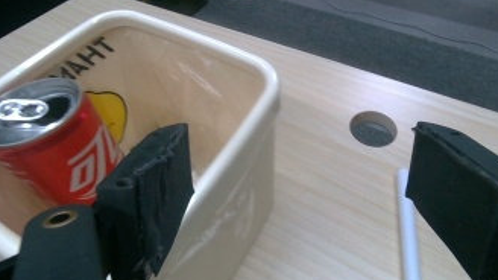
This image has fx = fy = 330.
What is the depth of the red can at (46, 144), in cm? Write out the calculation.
Physical size: about 5.5 cm
Edges: (21, 177), (86, 95)
Apparent size = sqrt((86 - 21)^2 + (177 - 95)^2) = 105 px
Distance = focal length * physical size / apparent size = 330 * 5.5 / 105 = 17.3 cm
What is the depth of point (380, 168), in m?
0.323
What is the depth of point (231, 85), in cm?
23.6
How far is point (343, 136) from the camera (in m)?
0.350
